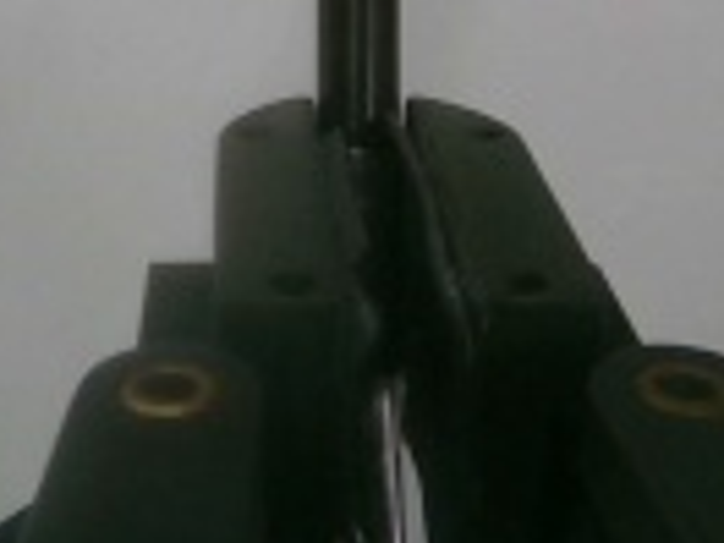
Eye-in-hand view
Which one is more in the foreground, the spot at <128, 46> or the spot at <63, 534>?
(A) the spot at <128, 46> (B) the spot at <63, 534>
(B) the spot at <63, 534>
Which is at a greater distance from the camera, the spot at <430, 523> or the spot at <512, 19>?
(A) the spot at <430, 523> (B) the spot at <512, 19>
(B) the spot at <512, 19>
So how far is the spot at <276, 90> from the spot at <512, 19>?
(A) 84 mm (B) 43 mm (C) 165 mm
(B) 43 mm
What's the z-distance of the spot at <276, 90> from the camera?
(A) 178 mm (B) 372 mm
(A) 178 mm
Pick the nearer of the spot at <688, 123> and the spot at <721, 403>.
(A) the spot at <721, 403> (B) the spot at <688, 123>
(A) the spot at <721, 403>
